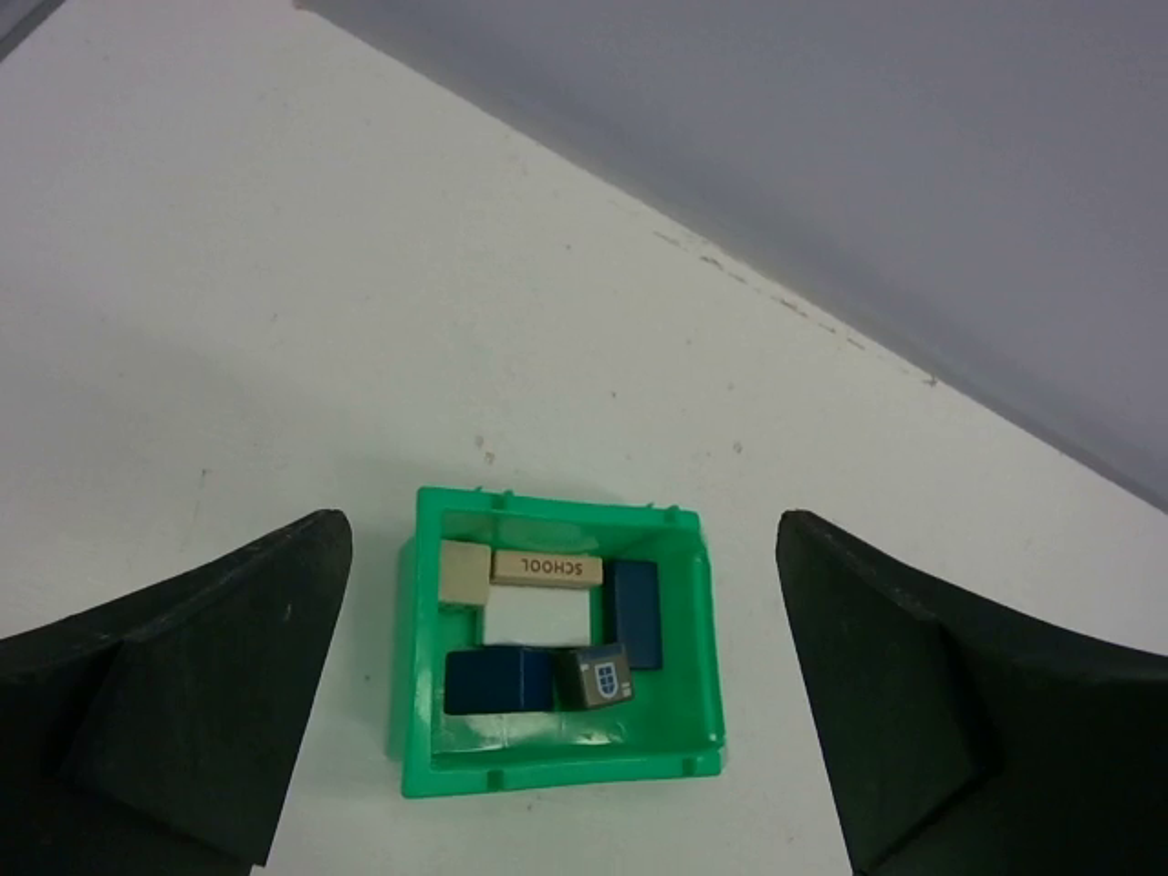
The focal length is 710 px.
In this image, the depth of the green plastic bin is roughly 38 cm.
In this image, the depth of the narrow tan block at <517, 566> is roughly 36 cm.
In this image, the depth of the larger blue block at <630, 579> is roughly 40 cm.
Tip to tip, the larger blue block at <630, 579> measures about 6 cm.
